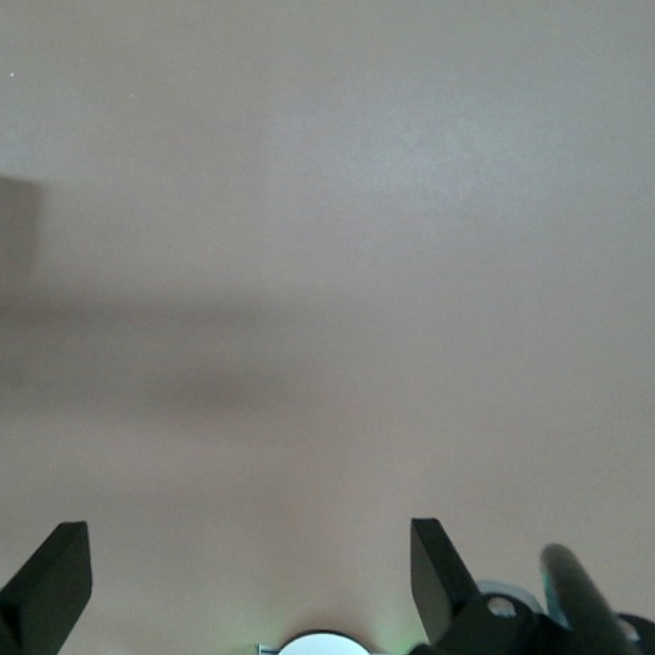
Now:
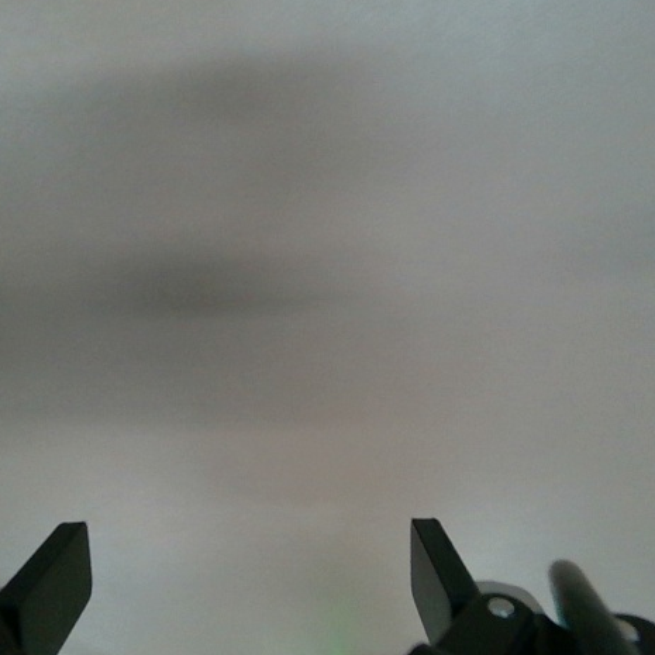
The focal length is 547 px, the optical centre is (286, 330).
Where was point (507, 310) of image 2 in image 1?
[410, 301]
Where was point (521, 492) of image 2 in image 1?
[422, 439]
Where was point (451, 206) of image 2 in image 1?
[379, 234]
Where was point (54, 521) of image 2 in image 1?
[78, 454]
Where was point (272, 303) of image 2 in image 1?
[270, 285]
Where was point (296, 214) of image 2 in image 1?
[292, 231]
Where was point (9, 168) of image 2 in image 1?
[127, 186]
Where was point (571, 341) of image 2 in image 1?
[447, 325]
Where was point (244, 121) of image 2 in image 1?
[269, 176]
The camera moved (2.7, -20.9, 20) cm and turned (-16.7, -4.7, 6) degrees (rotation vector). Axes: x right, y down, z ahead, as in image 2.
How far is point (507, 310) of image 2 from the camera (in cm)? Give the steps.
Same point in image 1: (410, 301)
Lens distortion: small
Without the rotation = (410, 301) rotated by (16.7, 4.7, -6) degrees = (455, 114)
Parallax in y = 114 - 310 = -196 px
Pixels from centre = 114 - 330 = -216 px
Depth = (focal length * move down - pixels from centre * move ahead) / parallax = (547 * (-20.9) - (-216) * 20) / (-196) = (-11432.3 - (-4320)) / (-196) = -7112.3 / (-196) = 36.3 cm
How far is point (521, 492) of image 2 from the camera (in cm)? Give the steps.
Same point in image 1: (422, 439)
Lens distortion: small
Without the rotation = (422, 439) rotated by (16.7, 4.7, -6) degrees = (472, 261)
Parallax in y = 261 - 492 = -231 px
Pixels from centre = 261 - 330 = -69 px
Depth = (focal length * move down - pixels from centre * move ahead) / parallax = (547 * (-20.9) - (-69) * 20) / (-231) = (-11432.3 - (-1380)) / (-231) = -10052.3 / (-231) = 43.5 cm
